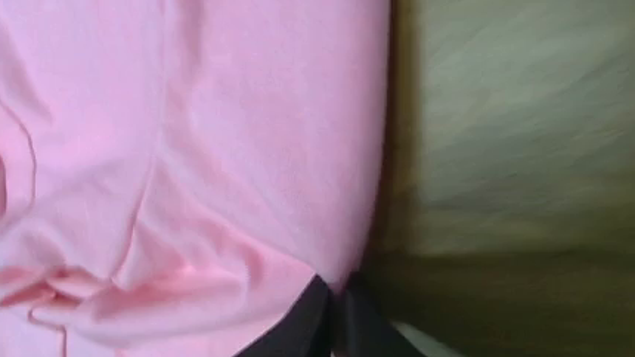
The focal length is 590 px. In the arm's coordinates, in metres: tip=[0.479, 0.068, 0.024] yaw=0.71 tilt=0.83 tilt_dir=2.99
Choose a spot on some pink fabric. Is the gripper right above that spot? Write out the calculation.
Pink fabric: at (158, 22)
Where the gripper would land: (340, 286)
Offset right in the picture ~ -0.060 m
Offset up in the picture ~ 0.066 m
Picture right, in the arm's axes = (cos(yaw), sin(yaw)) = (cos(0.71), sin(0.71)) = (0.758, 0.652)
Picture up, in the arm's axes = (-sin(yaw), cos(yaw)) = (-0.652, 0.758)
Move = offset right * picture right + offset up * picture up = -0.060 * (0.758, 0.652) + 0.066 * (-0.652, 0.758) = (-0.089, 0.011) m
Target = tip + move = (0.479, 0.068) + (-0.089, 0.011) = (0.390, 0.079) m
Distance to move = sqrt((-0.089)**2 + 0.011**2) = 0.090 m
Lined up (within 0.02 m)? 0.090 >= 0.02, so no
